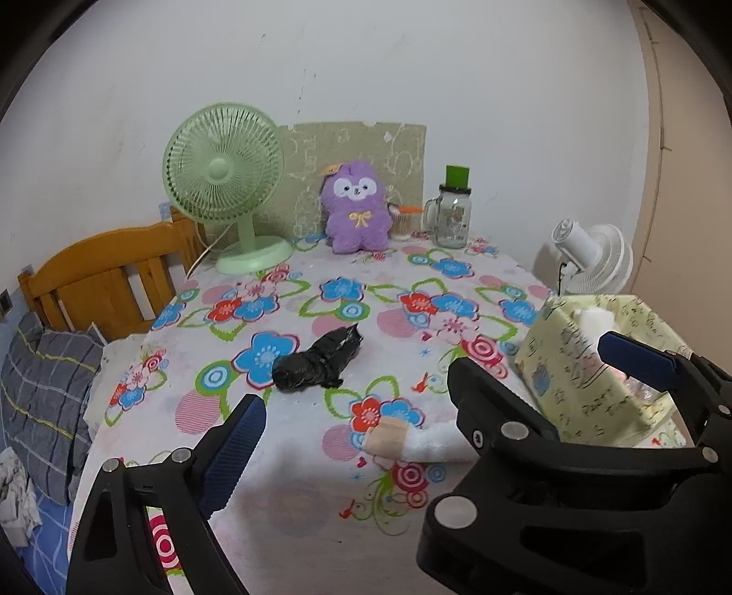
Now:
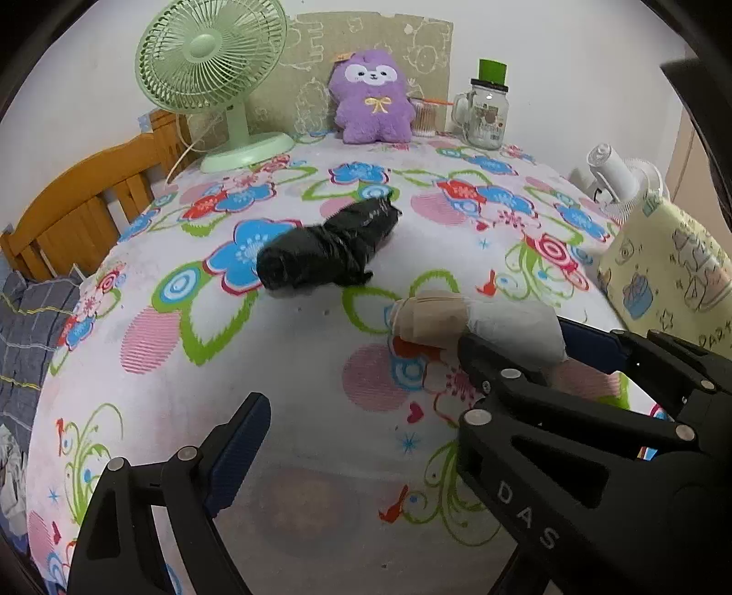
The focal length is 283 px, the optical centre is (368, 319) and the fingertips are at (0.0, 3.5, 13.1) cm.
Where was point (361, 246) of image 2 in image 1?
[336, 363]
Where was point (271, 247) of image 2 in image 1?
[280, 366]
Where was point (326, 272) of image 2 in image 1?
[314, 380]
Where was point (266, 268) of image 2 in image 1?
[278, 378]
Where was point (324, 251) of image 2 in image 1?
[312, 368]
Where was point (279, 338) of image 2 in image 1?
[286, 419]
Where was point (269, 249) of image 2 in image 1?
[279, 367]
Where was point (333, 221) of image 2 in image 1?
[318, 345]
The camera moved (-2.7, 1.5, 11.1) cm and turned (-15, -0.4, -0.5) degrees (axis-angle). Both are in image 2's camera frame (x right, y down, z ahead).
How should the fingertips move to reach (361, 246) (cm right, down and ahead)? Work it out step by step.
In image 1: (336, 363)
Lens distortion: too large to triangulate
Depth by eye: about 16.9 cm
Right of the camera: about -0.5 cm
Down from the camera: about -4.5 cm
From the fingertips = (right, down, depth) - fingertips = (-0.5, -4.5, 16.9) - (0.0, 3.5, 13.1) = (-0.5, -8.0, 3.8) cm
Between the fingers? no
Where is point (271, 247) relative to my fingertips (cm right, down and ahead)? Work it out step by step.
In image 1: (280, 366)
Lens distortion: too large to triangulate
Depth by eye: about 14.6 cm
Right of the camera: about -5.4 cm
Down from the camera: about -4.0 cm
From the fingertips = (right, down, depth) - fingertips = (-5.4, -4.0, 14.6) - (0.0, 3.5, 13.1) = (-5.4, -7.5, 1.5) cm
Between the fingers? no
